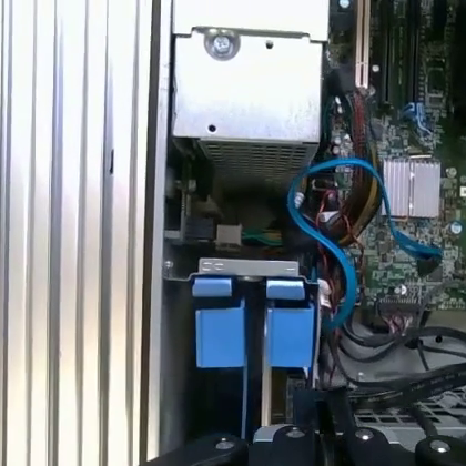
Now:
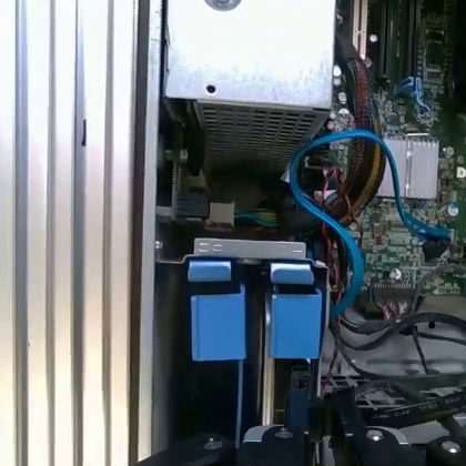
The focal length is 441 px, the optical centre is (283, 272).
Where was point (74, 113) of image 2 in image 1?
[103, 145]
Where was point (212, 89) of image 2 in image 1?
[213, 128]
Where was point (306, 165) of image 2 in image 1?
[314, 187]
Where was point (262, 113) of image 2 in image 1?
[259, 147]
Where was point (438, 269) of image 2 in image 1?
[443, 284]
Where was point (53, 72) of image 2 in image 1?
[85, 108]
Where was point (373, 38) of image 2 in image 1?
[375, 68]
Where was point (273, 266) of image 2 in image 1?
[269, 283]
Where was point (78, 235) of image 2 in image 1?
[105, 255]
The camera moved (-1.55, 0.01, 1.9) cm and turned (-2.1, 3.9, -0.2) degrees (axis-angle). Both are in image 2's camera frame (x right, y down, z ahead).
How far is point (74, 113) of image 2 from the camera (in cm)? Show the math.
Same point in image 1: (103, 145)
Lens distortion: small
With the camera's turn undone = (103, 145) rotated by (2.1, -3.9, 0.2) degrees = (65, 122)
Disparity in x = 65 − 74 = -9 px, too small to triangulate
Estimated depth ≈ 30.9 cm
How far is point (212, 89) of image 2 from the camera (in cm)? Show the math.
Same point in image 1: (213, 128)
Lens distortion: small
With the camera's turn undone = (213, 128) rotated by (2.1, -3.9, 0.2) degrees = (181, 108)
Disparity in x = 181 − 212 = -31 px
Pixels from centre = 181 − 283 = -102 px
Depth = (focal length × move right − pixels from centre × move ahead) ÷ disparity = (441 × (-1.55) − (-102) × 1.9) ÷ (-31) = (-683.55 − (-193.8)) ÷ (-31) = -489.75 ÷ (-31) = 15.8 cm
